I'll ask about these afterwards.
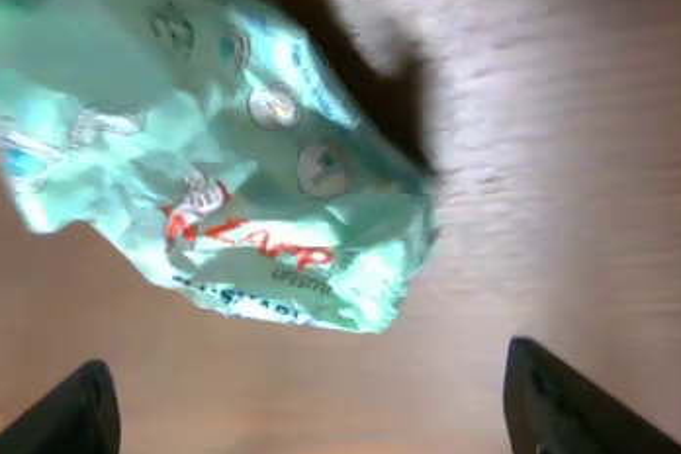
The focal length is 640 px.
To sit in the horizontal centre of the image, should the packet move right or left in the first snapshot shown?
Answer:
Right
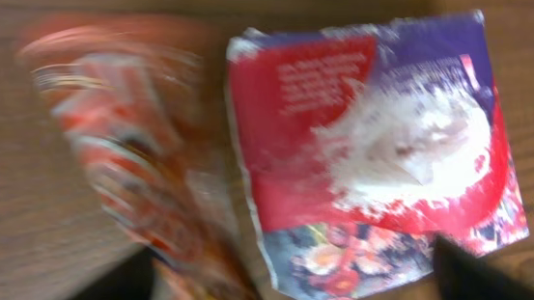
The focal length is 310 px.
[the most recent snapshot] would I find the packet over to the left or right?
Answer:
Right
